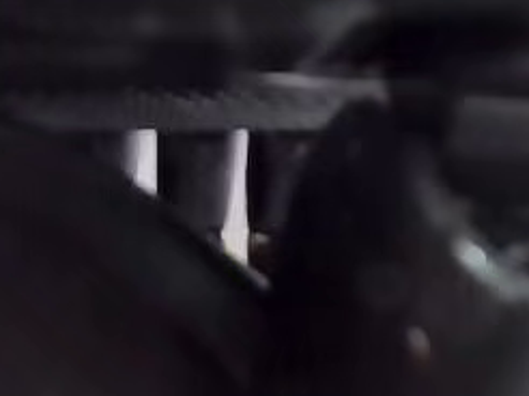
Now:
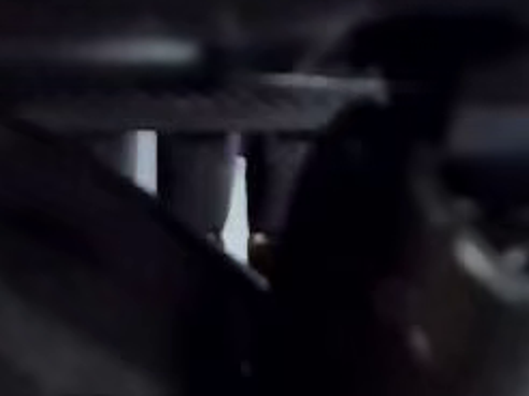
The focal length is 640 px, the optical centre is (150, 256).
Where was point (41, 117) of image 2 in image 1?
on the gripper
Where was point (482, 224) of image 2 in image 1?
on the gripper
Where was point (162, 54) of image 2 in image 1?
on the gripper
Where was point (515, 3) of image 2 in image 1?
on the gripper
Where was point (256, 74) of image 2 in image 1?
on the gripper
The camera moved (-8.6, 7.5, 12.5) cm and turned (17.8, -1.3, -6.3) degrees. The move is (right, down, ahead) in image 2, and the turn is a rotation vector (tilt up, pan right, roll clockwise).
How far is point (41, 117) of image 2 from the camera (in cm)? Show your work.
Match in image 1: it moves with the camera, so can't triangulate
Depth by eye ≈ 7.7 cm
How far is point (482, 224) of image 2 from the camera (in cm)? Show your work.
Match in image 1: it moves with the camera, so can't triangulate
Depth by eye ≈ 4.9 cm
